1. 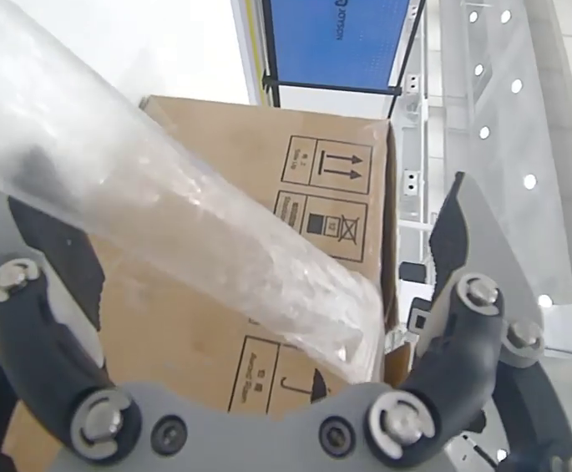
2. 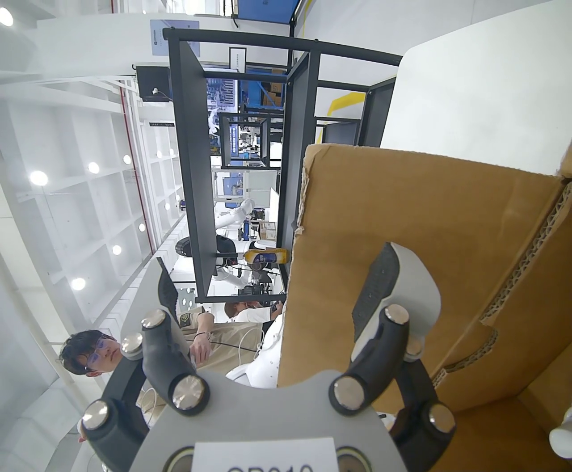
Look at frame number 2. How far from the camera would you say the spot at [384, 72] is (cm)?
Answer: 136 centimetres
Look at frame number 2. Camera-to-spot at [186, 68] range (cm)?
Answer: 52 centimetres
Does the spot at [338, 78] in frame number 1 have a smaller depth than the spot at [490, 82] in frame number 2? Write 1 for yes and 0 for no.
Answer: 0
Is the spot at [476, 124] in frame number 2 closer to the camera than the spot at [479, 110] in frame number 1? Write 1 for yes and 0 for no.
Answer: 1
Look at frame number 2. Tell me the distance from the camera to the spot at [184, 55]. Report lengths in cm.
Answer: 50 centimetres
